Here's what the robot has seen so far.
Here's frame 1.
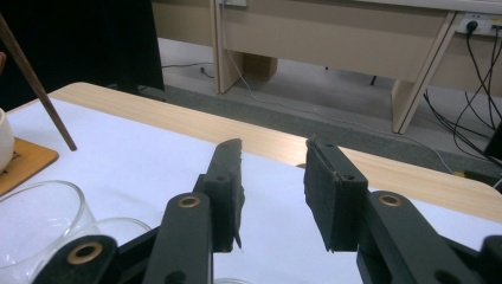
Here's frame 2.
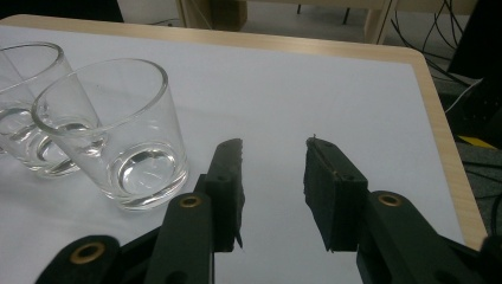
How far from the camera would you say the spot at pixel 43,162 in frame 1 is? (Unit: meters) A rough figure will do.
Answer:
0.34 meters
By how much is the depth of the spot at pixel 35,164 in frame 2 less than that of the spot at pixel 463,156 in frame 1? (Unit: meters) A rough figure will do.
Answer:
1.20 meters
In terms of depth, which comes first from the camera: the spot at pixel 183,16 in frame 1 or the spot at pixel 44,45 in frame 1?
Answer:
the spot at pixel 44,45 in frame 1
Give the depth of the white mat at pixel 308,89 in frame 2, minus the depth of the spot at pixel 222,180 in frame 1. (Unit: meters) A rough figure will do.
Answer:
0.21 meters
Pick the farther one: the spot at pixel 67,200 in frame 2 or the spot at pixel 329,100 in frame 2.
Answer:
the spot at pixel 329,100 in frame 2
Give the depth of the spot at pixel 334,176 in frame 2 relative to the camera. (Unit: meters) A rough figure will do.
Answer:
0.07 meters
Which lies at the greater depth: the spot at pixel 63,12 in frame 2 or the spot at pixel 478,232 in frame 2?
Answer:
the spot at pixel 63,12 in frame 2
